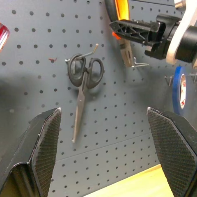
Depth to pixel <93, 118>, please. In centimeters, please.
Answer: 33.8 centimeters.
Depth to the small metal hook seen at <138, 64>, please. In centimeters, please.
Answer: 36.1 centimeters.
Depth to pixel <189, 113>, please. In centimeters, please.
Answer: 48.6 centimeters.
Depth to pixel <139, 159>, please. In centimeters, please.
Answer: 42.5 centimeters.
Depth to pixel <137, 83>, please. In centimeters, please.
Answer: 37.3 centimeters.
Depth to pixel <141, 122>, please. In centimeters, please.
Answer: 40.3 centimeters.
